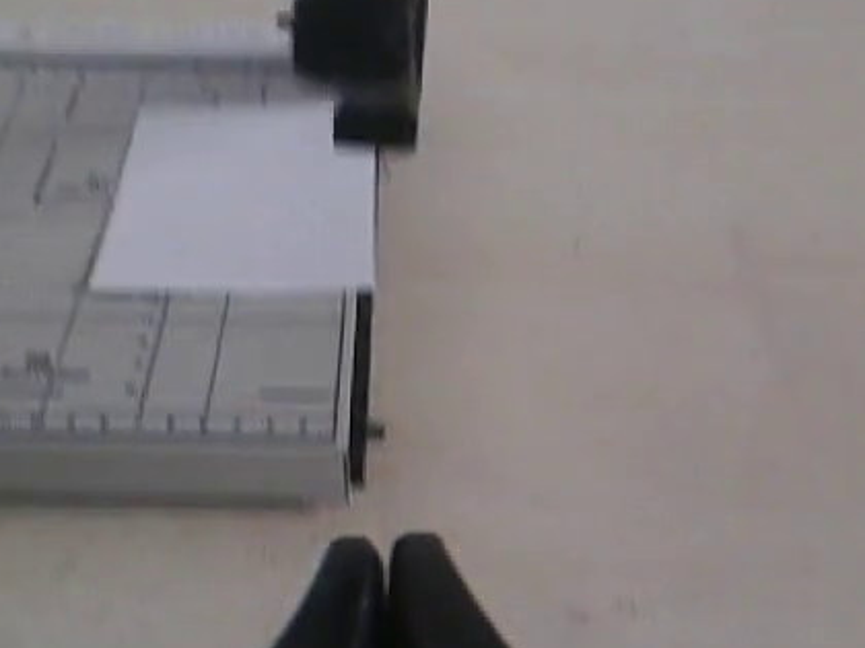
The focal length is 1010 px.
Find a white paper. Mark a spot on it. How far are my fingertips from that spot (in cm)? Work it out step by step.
Where the fingertips would meet: at (386, 608), depth: about 12.0 cm
White paper: at (237, 196), depth: about 38.0 cm
Ahead = object depth - fingertip depth = 38.0 - 12.0 = 26.0 cm
Right of the fingertips: about -5.7 cm
Down from the fingertips: about -8.5 cm
Distance = sqrt(ahead^2 + right^2 + down^2) = sqrt(26.0^2 + (-5.7)^2 + (-8.5)^2) = 27.9 cm
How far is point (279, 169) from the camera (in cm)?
39.0
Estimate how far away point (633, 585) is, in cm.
31.2
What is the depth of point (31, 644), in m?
0.301
